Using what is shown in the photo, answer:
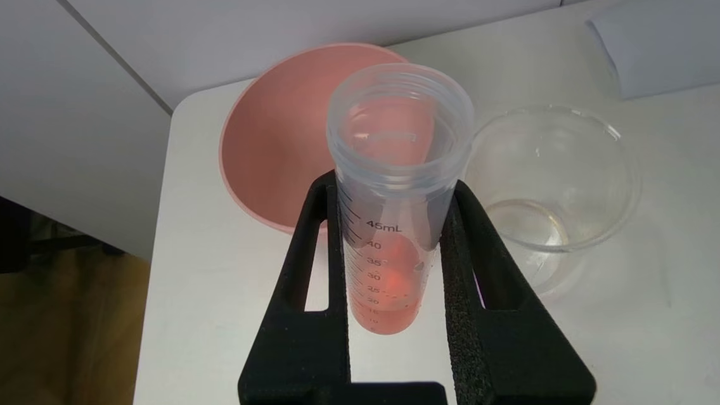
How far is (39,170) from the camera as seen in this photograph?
0.518 meters

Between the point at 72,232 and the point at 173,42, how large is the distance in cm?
109.5

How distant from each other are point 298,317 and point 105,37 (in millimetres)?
371

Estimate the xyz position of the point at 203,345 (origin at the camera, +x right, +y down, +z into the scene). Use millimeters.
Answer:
(-116, 106, 303)

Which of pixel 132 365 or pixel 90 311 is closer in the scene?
pixel 132 365

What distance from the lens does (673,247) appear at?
10.49 inches

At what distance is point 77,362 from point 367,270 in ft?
4.417

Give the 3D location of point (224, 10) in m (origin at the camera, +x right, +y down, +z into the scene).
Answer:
(-0.113, -0.159, 0.335)

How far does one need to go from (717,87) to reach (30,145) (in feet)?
2.180

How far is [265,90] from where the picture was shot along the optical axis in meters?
0.305

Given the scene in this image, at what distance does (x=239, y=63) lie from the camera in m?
0.386

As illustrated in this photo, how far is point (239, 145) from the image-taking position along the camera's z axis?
29.4cm

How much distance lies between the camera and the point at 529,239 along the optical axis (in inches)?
11.18

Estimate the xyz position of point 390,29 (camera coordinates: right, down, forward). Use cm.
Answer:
(2.8, -15.8, 37.3)

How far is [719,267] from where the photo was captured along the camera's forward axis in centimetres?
25.6

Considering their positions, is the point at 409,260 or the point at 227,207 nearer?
the point at 409,260

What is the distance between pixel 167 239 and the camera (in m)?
0.346

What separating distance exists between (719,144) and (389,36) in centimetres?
26.9

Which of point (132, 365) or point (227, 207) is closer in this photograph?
point (227, 207)

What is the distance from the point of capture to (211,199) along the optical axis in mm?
354

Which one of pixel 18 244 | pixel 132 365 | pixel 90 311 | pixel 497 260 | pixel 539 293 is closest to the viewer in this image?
pixel 497 260

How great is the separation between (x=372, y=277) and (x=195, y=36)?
12.63 inches

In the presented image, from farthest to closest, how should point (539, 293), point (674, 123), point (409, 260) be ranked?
point (674, 123)
point (539, 293)
point (409, 260)
